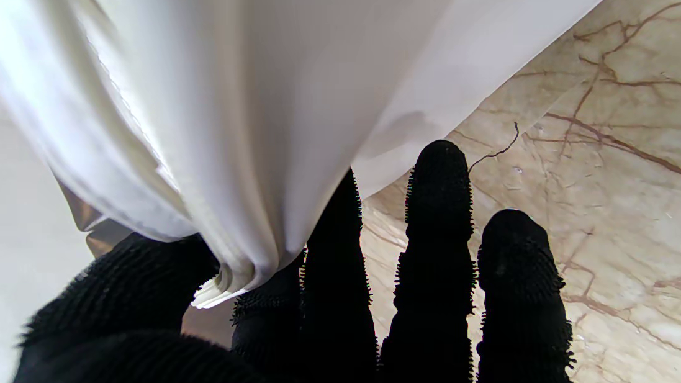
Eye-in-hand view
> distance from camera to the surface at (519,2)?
Depth: 11.1 cm.
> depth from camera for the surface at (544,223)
Maybe 15.9 cm.
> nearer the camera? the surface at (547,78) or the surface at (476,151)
That would be the surface at (547,78).
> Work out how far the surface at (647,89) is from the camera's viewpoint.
I'd say 10.6 cm.
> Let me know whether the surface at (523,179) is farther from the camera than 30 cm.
no
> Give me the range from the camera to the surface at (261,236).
I'd say 8.6 cm.
